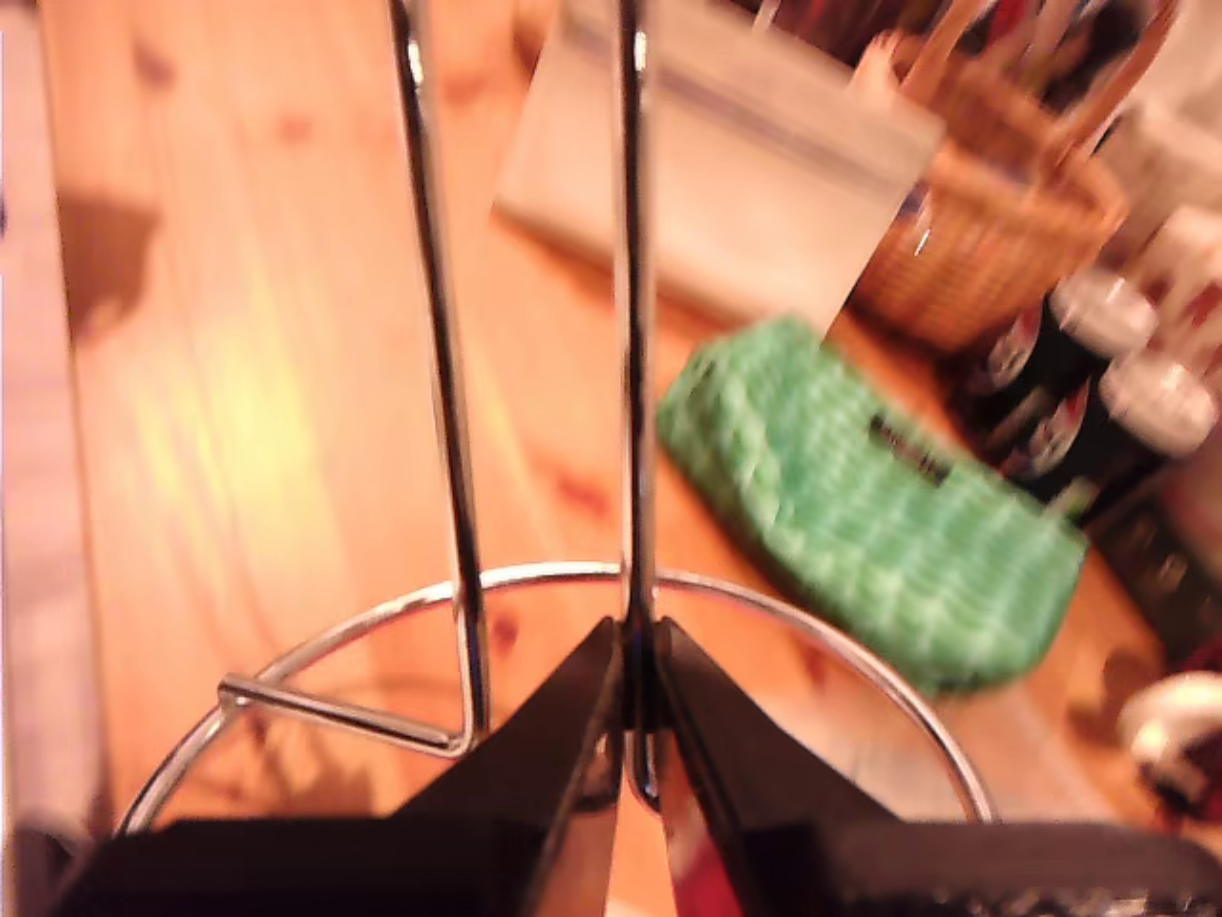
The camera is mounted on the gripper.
<question>Can you estimate how far the wicker basket at [995, 211] is from the green patterned pouch at [860, 507] (m)?</question>
<answer>0.210 meters</answer>
<question>longest dimension the green patterned pouch
(Unit: m)</question>
<answer>0.213 meters</answer>
<question>Say the depth of the wooden bench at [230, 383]. (Unit: m)</question>
<answer>0.382 meters</answer>
<question>how far away is the green patterned pouch from the camera in this shot
(Unit: m)</question>
<answer>0.439 meters</answer>
<question>Depth of the wicker basket from the viewer (m)?</question>
<answer>0.512 meters</answer>
